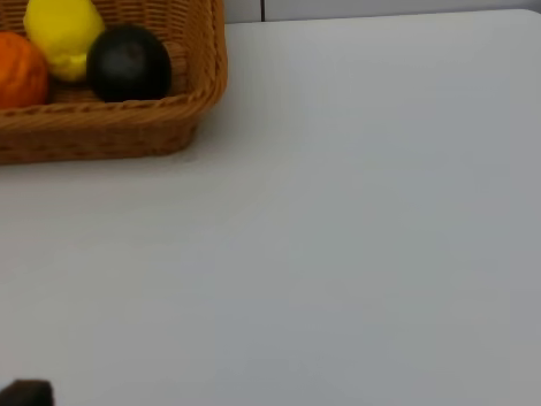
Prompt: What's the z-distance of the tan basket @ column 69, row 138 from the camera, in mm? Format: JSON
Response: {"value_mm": 504}

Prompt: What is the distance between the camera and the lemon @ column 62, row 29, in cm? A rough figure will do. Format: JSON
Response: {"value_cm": 54}

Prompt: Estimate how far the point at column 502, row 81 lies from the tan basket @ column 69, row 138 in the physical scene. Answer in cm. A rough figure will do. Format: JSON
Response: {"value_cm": 36}

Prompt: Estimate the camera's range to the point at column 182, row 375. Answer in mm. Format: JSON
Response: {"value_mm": 403}

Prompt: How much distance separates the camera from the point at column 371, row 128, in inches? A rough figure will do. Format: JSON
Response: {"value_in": 22}

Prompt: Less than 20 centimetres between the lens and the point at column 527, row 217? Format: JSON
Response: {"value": false}

